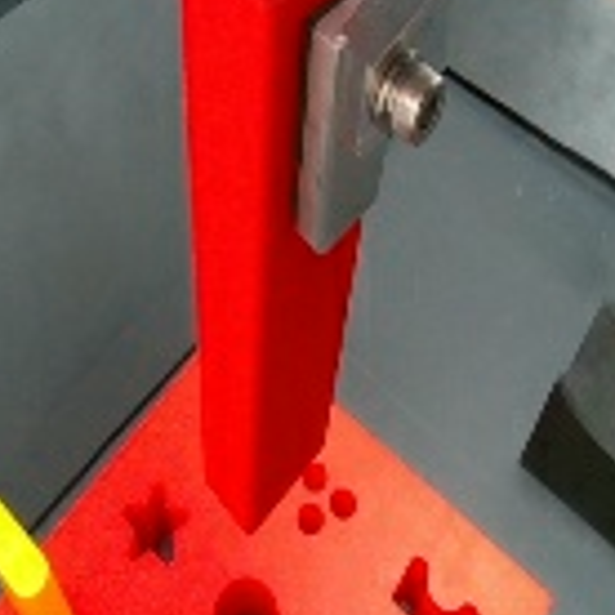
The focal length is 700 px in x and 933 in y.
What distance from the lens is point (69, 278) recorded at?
0.443 meters

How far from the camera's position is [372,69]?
11.6 cm

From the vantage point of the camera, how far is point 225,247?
0.492ft

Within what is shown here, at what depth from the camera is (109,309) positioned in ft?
1.509

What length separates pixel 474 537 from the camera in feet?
1.309

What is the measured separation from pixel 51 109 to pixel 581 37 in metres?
0.439

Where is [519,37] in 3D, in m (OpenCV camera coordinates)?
(0.186, -0.179, 0.631)

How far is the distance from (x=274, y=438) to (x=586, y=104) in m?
0.506

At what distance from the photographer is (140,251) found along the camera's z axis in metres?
0.474

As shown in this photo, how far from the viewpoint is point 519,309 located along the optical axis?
1.777 feet

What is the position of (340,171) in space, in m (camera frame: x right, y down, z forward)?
(0.006, -0.019, 0.131)

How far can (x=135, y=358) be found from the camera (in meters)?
0.472

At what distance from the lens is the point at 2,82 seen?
16.33 inches

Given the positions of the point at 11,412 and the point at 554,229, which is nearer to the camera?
the point at 11,412

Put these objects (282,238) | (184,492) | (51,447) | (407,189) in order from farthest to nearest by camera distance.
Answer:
(407,189)
(51,447)
(184,492)
(282,238)

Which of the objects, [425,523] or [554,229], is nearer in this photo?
[425,523]

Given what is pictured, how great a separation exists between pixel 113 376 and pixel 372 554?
7.60 inches

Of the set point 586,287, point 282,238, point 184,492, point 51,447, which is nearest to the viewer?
point 282,238

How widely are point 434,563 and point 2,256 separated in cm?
28.9

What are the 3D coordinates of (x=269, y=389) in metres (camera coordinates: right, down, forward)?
(-0.010, 0.016, 0.176)

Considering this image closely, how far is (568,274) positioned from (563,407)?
6.22 inches

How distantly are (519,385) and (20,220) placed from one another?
0.350 metres

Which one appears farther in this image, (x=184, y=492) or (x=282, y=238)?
(x=184, y=492)
